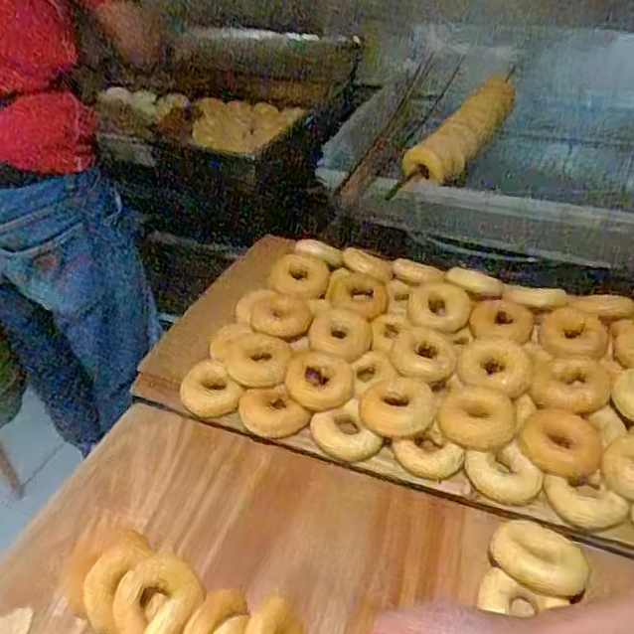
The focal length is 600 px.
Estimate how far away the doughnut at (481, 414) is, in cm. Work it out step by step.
Edges: (437, 418), (516, 418)
True span ≈ 9.6 cm
Apparent span = 516 − 437 = 79 px
Distance from the camera = focal length × true span ÷ apparent span = 600 × 9.6 ÷ 79 = 72.9 cm
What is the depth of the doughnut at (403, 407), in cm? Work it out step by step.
Edges: (359, 407), (436, 407)
True span ≈ 9.7 cm
Apparent span = 436 − 359 = 77 px
Distance from the camera = focal length × true span ÷ apparent span = 600 × 9.7 ÷ 77 = 75.6 cm
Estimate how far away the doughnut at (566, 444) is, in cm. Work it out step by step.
Edges: (520, 444), (603, 445)
True span ≈ 9.6 cm
Apparent span = √((603 − 520)² + (445 − 444)²) = 83 px
Distance from the camera = focal length × true span ÷ apparent span = 600 × 9.6 ÷ 83 = 69.4 cm
